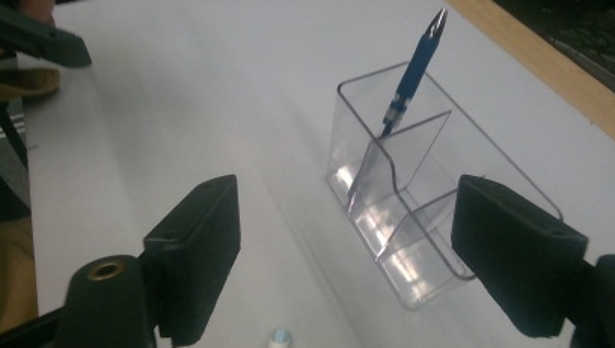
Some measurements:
How much distance separates the camera from the blue pen at (413, 68)? roughly 20.5cm
I want to know how far the spot at pixel (294, 20) is from the blue pen at (413, 68). roughly 24.8cm
what is distance of the white pen at (279, 341) to the camera roughly 21.1cm
I'm trying to figure out if the spot at pixel (255, 207) or the spot at pixel (48, 51) is closer to the camera. Which? the spot at pixel (48, 51)
Compare the depth of the spot at pixel (148, 187) and the spot at pixel (502, 273); which is closer to the camera? the spot at pixel (502, 273)
Distance of the spot at pixel (294, 20) from the lens? roughly 40.3cm
Checking: how far is the spot at pixel (448, 130) from my camera right now? roughly 20.5cm
